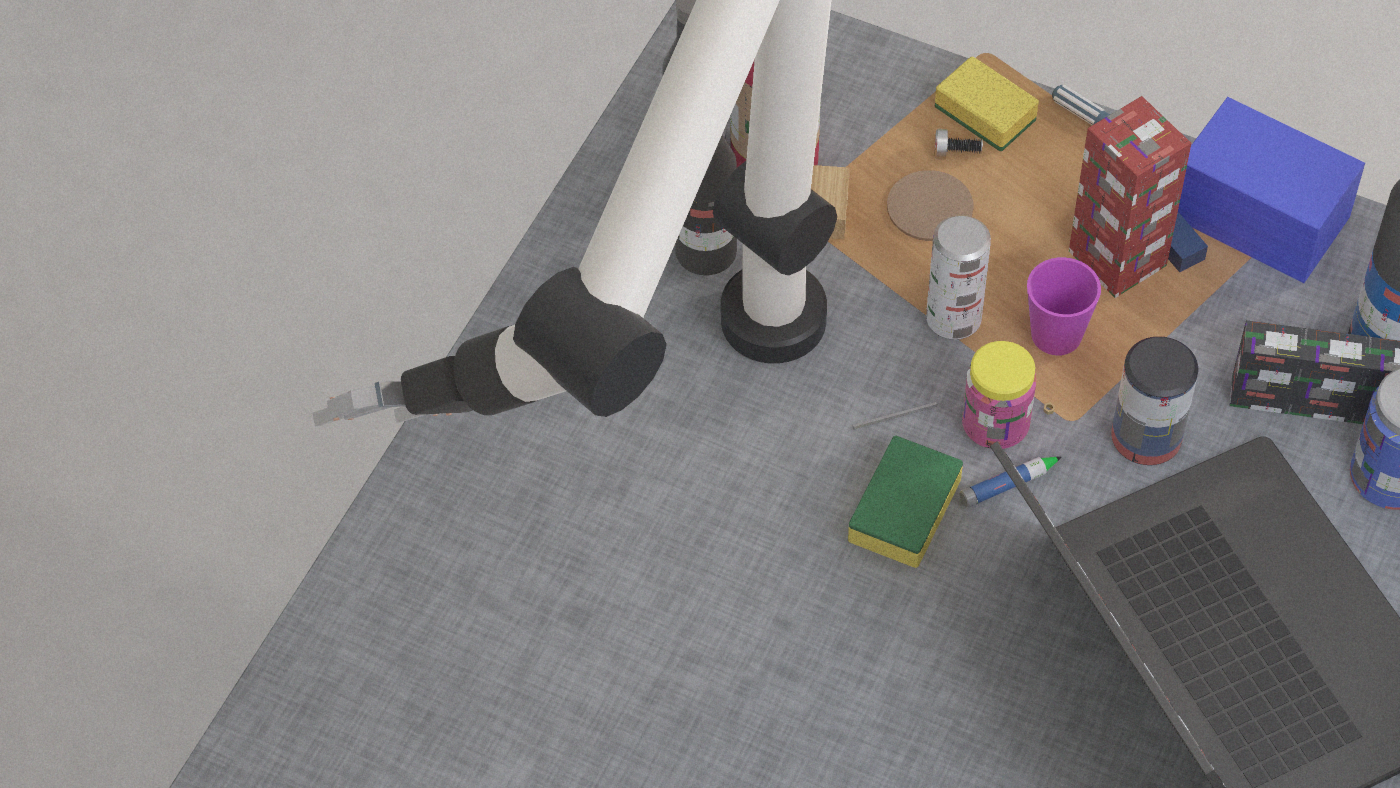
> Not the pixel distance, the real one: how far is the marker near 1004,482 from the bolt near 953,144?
I get 1.3ft.
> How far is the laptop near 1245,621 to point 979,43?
~4.5ft
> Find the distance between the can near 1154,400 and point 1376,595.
Estimated: 0.9ft.
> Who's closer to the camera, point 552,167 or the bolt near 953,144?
the bolt near 953,144
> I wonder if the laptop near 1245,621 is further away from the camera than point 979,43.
No
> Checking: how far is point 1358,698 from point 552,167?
About 4.8ft apart.
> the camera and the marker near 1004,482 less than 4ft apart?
No
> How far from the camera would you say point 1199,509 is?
It's roughly 8.6ft from the lens.
